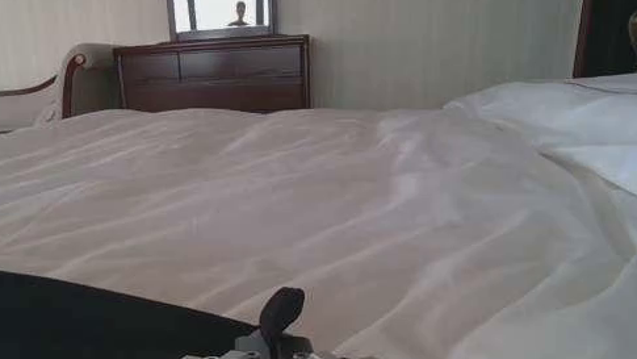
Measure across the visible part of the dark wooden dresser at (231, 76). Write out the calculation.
True size ≈ 114.1 cm
Endpoints: (119, 84), (309, 71)
Size in the image = √((309 - 119)² + (84 - 71)²) = 190 px
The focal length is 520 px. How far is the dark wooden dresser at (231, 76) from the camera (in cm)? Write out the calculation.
Distance = focal length × true size / size in the image = 520 × 114.1 / 190 = 312.3 cm
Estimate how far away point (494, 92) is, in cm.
123.1
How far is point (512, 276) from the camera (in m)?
0.36
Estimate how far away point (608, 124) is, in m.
0.70
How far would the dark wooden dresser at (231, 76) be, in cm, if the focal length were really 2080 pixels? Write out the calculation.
Distance = focal length × true size / size in the image = 2080 × 114.1 / 190 = 1249.1 cm
